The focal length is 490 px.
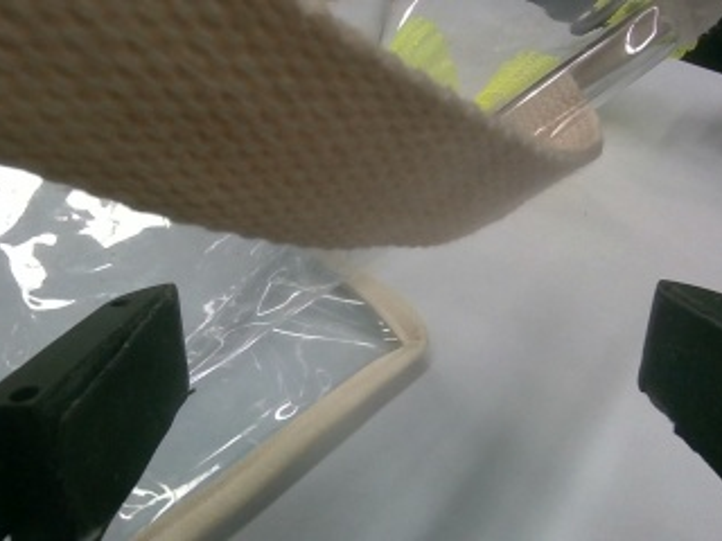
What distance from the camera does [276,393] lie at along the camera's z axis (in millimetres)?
156

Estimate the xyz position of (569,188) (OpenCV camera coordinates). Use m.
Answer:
(0.122, -0.048, 0.284)

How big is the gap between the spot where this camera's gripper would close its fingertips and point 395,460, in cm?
6.2

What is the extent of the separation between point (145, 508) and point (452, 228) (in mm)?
110

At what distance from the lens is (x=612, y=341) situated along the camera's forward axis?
198 millimetres

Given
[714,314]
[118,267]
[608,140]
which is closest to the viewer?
[714,314]

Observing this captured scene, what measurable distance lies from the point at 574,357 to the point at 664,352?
0.110 meters

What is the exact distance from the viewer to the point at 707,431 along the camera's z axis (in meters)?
0.077

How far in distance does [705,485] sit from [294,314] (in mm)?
147

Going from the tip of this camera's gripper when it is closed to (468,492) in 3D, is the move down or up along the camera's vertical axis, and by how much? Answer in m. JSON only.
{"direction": "down", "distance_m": 0.059}

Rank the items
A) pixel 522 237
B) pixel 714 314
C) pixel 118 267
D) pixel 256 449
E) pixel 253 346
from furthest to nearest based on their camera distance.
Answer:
pixel 522 237 → pixel 118 267 → pixel 253 346 → pixel 256 449 → pixel 714 314

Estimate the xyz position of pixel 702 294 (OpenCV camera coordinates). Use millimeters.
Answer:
(58, 4, 82)

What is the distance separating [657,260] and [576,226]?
4.2 centimetres

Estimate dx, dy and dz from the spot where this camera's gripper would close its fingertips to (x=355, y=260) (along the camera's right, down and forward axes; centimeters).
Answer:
(-1.3, -1.1, 9.9)

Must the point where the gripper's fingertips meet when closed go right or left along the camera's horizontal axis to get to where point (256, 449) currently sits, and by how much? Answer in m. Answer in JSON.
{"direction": "left", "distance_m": 0.040}

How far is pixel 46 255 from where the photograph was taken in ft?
0.614

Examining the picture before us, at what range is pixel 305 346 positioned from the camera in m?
0.170

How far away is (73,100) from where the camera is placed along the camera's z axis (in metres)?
0.039

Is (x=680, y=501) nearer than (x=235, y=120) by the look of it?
No

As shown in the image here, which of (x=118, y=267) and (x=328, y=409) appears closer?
(x=328, y=409)

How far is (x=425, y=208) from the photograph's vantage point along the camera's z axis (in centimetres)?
6.2

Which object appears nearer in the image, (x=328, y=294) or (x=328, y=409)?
(x=328, y=409)

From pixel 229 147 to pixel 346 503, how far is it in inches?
4.70

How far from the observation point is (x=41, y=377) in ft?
0.193

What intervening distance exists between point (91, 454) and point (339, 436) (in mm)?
96

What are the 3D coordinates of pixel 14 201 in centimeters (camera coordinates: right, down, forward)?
(-14.8, -2.9, 20.6)

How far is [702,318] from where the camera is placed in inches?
3.00
